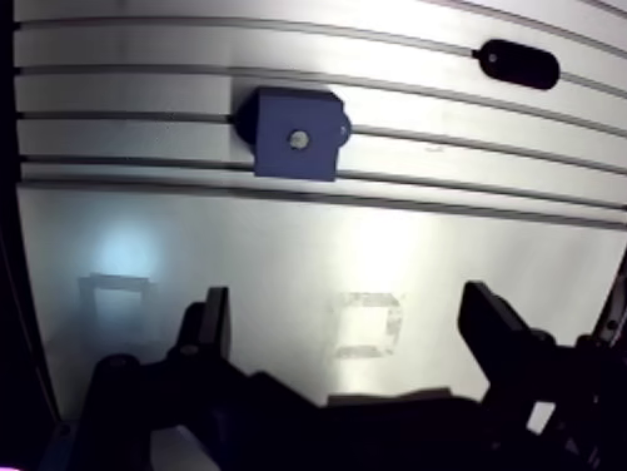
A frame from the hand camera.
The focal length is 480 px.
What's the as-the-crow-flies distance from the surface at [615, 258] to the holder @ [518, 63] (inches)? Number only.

13

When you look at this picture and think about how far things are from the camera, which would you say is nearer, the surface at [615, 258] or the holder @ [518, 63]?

holder @ [518, 63]

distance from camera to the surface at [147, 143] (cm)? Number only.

47

